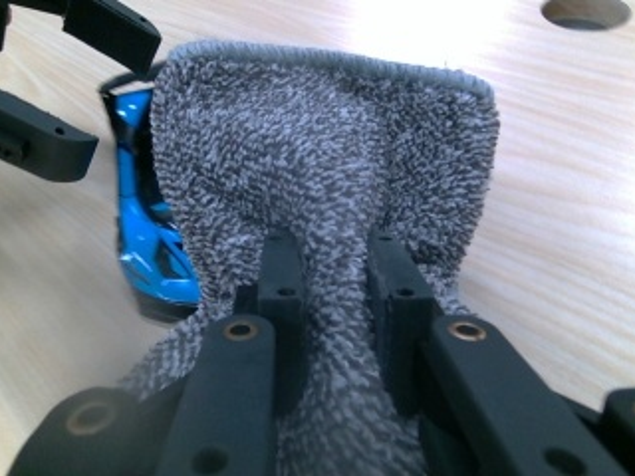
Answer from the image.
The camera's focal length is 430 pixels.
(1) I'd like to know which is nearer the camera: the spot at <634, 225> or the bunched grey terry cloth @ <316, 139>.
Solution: The bunched grey terry cloth @ <316, 139>.
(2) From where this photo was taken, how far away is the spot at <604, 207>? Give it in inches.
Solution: 7.5 inches.
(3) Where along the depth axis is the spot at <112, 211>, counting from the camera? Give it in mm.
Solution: 213 millimeters.
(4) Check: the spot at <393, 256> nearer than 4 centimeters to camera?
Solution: No.
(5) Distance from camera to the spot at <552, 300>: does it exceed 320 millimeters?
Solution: No.
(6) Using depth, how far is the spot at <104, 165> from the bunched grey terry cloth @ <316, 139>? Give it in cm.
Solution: 17.7 centimeters.
